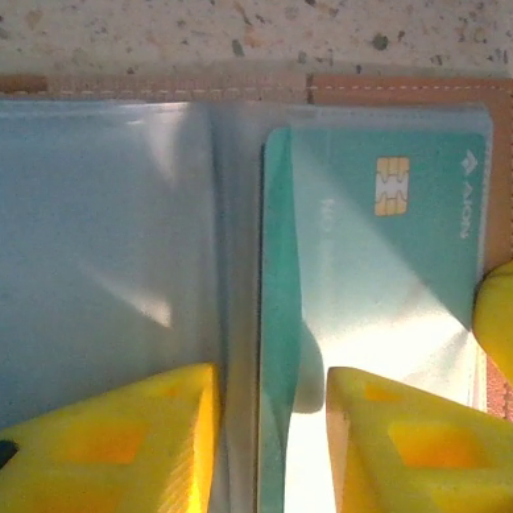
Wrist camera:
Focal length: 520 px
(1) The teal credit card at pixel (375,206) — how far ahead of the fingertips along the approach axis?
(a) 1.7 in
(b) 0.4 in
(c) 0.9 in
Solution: c
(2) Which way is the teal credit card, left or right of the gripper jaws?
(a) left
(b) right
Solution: b
